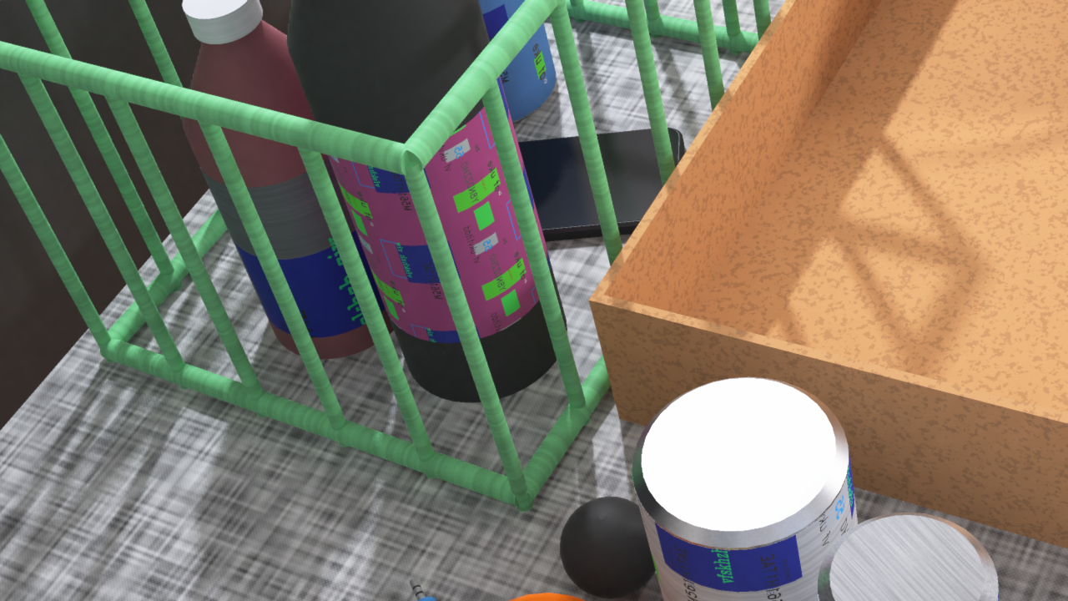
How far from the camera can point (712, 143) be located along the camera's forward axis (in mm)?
785

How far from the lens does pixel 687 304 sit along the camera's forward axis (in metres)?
0.801

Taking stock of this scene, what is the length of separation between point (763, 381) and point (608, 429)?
0.154 m

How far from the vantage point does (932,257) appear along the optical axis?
801mm

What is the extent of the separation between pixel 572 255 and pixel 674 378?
0.445 ft

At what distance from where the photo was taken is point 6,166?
77.5cm

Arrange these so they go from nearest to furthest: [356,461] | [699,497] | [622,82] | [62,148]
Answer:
[699,497]
[62,148]
[356,461]
[622,82]

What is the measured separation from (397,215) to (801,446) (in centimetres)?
20.2

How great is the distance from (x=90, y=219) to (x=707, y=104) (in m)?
0.348

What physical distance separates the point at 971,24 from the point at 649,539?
0.400 m

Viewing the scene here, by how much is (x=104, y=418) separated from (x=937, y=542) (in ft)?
1.443

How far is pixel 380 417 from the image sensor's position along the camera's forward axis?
2.641ft

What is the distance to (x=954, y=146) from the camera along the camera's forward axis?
847mm

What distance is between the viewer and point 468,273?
2.439 ft

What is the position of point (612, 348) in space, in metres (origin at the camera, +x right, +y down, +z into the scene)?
(0.032, 0.020, 0.741)

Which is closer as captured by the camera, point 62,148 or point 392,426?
point 62,148

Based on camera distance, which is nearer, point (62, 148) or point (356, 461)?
point (62, 148)

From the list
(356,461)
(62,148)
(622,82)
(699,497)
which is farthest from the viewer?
(622,82)

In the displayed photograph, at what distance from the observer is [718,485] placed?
602mm

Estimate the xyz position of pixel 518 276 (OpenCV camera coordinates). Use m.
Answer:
(-0.007, -0.010, 0.760)

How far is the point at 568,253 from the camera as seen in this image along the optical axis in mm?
854

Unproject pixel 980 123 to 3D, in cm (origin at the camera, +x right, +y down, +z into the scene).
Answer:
(21.2, -8.4, 85.4)
